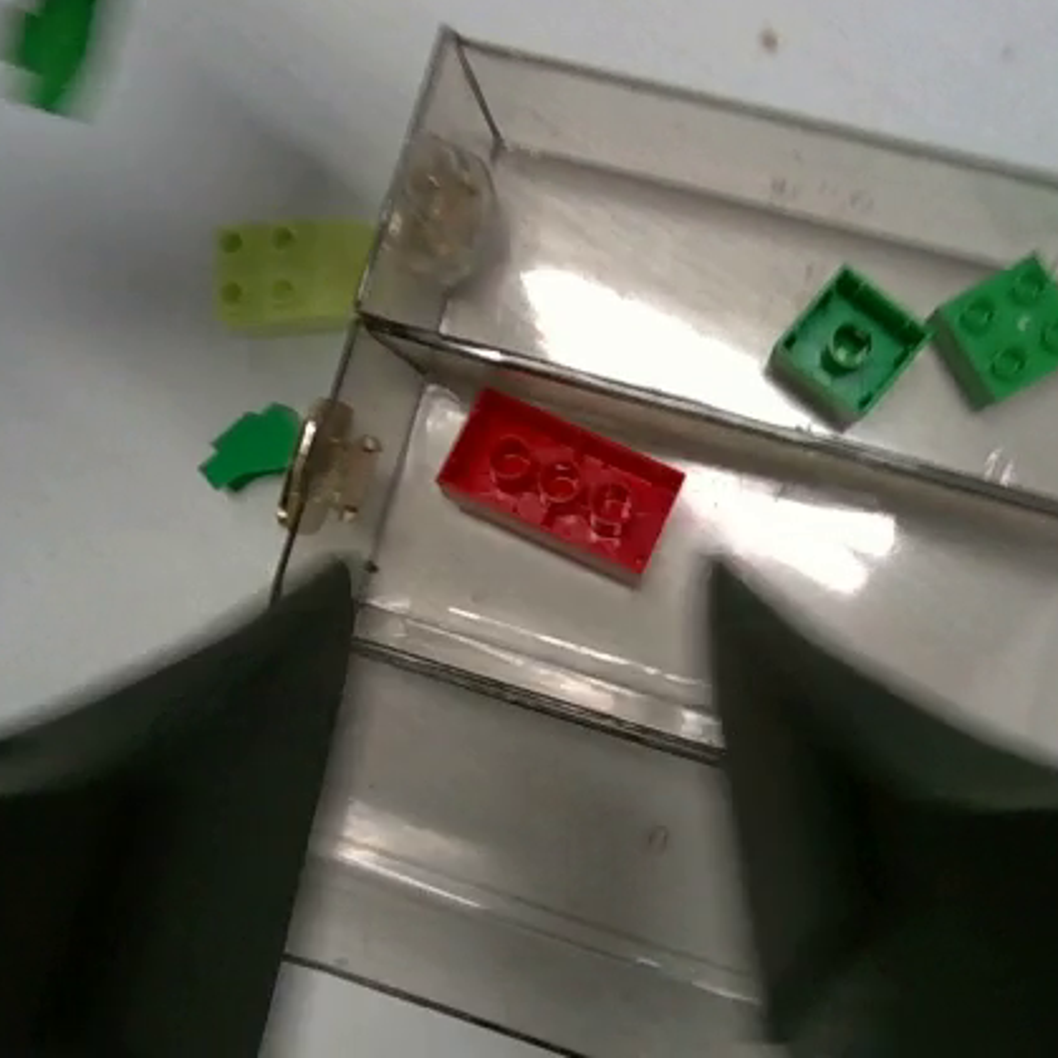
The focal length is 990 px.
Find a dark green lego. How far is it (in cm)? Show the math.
Pixel: (1006, 332)
Edge pixels: (980, 284), (1037, 380)
Apparent size = sqrt((1037 - 980)^2 + (380 - 284)^2) = 112 px
Actual size: about 3.1 cm
Depth = focal length * actual size / apparent size = 990 * 3.1 / 112 = 27.4 cm
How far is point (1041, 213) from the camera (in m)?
0.26
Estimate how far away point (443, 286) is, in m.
0.30
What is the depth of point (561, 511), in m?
0.28
